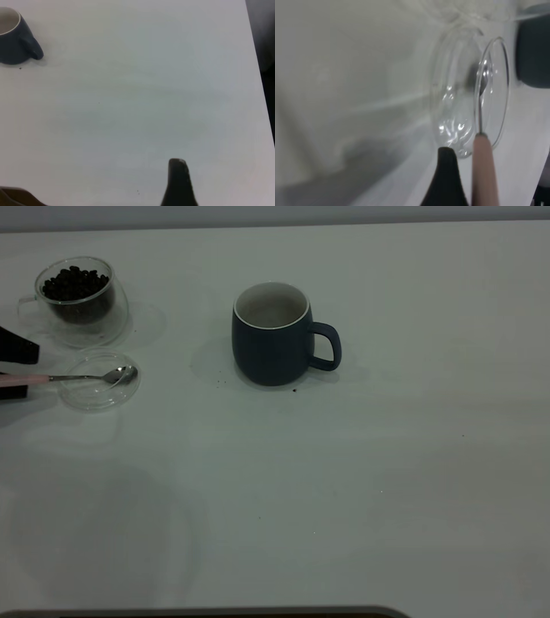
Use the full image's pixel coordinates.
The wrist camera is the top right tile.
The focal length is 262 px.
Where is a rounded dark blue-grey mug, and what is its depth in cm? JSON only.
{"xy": [534, 53], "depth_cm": 30.1}
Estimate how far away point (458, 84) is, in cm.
19.0
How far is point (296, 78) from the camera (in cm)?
8.4
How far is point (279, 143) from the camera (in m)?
0.08
